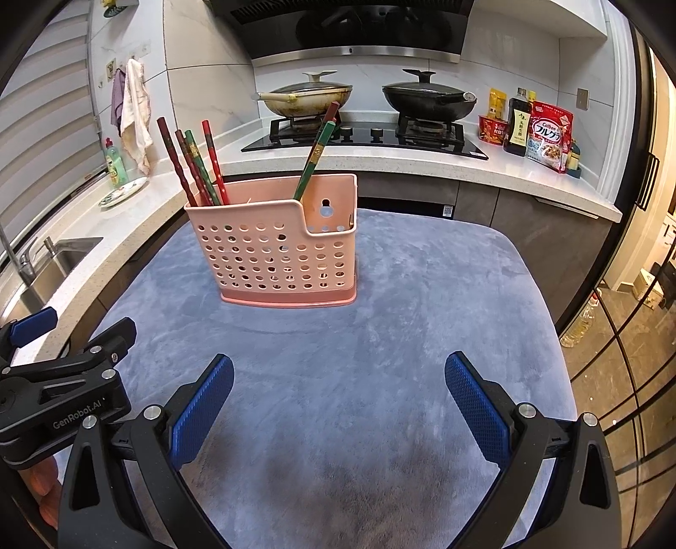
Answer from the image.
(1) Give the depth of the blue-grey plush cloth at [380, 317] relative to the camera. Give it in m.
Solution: It's roughly 0.309 meters from the lens.
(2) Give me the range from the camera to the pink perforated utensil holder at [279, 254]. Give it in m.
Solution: That's 0.270 meters.
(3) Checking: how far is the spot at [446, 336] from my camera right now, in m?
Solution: It's about 0.284 meters away.
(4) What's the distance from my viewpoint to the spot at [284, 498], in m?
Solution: The camera is 0.166 meters from the spot at [284, 498].
